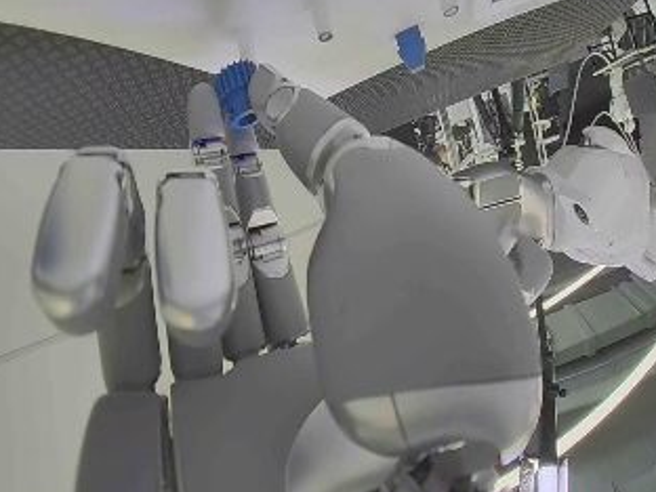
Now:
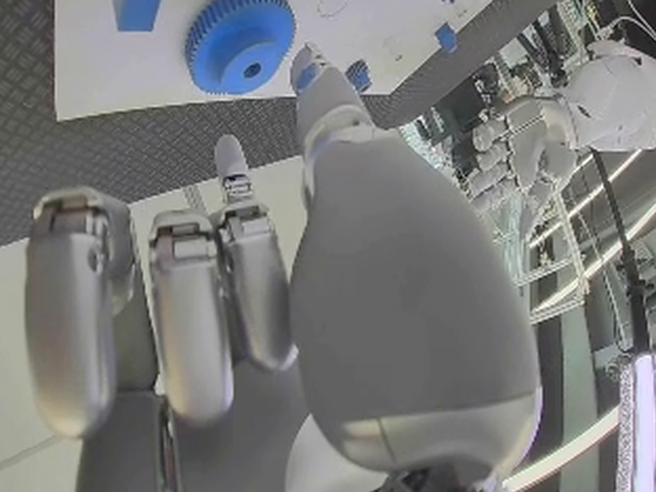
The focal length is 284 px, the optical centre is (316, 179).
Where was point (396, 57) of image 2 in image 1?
[326, 46]
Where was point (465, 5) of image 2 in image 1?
[451, 8]
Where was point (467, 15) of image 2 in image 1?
[446, 31]
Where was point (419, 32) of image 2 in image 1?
[372, 17]
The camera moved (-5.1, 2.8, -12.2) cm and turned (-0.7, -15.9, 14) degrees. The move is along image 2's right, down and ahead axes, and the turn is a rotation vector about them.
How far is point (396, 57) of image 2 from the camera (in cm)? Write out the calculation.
Match in image 1: (326, 46)
Lens distortion: too large to triangulate
Depth by eye: about 30.7 cm
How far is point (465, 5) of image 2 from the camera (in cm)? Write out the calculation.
Match in image 1: (451, 8)
Lens distortion: too large to triangulate
Depth by eye: about 26.8 cm
